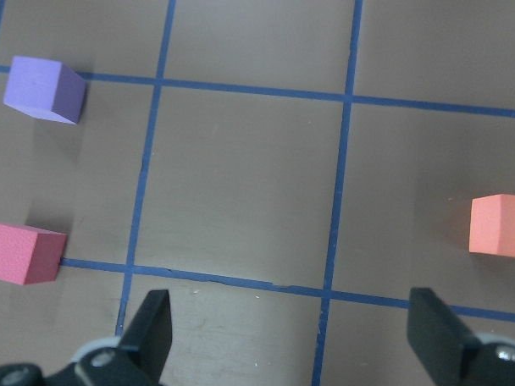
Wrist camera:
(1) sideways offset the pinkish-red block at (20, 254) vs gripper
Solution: left by 28.0 cm
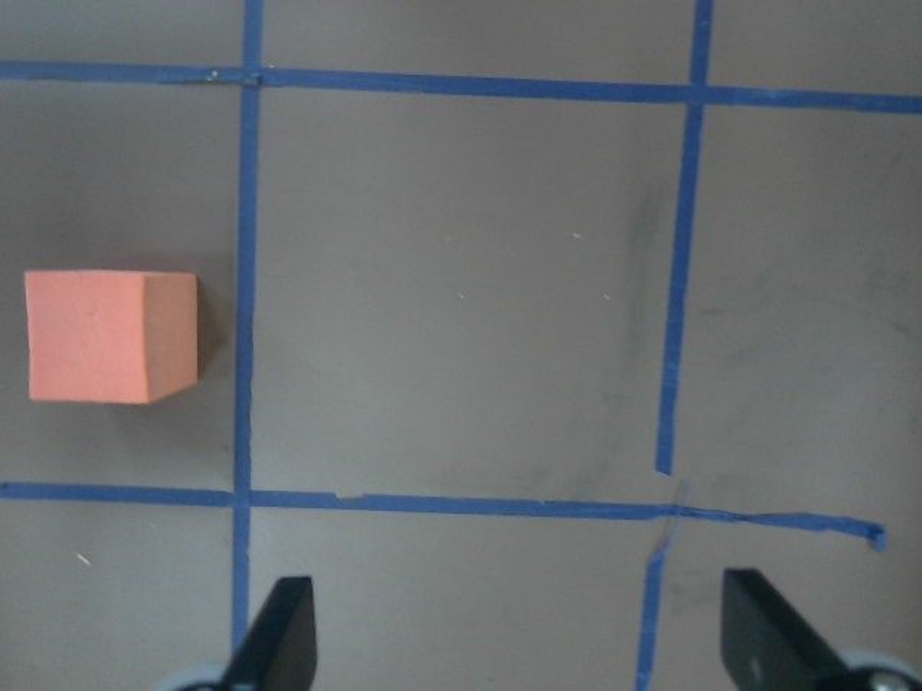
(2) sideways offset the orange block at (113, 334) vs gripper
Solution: left by 18.0 cm
